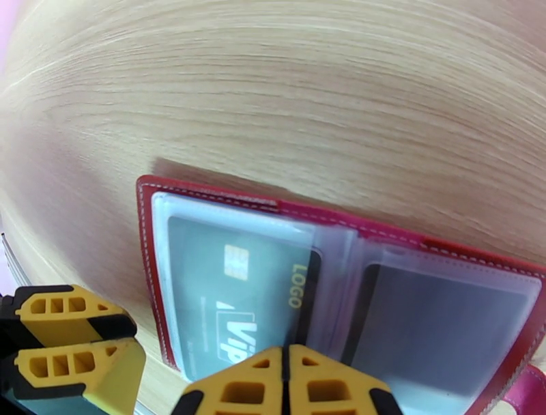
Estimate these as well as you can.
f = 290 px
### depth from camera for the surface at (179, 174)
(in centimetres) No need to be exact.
About 10 centimetres.

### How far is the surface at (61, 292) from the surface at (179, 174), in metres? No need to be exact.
About 0.09 metres.

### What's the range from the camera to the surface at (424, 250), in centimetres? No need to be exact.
About 7 centimetres.

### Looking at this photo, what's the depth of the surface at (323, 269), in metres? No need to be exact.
About 0.08 metres.

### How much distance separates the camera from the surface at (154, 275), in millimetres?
About 111 millimetres.

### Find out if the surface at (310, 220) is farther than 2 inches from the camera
Yes.

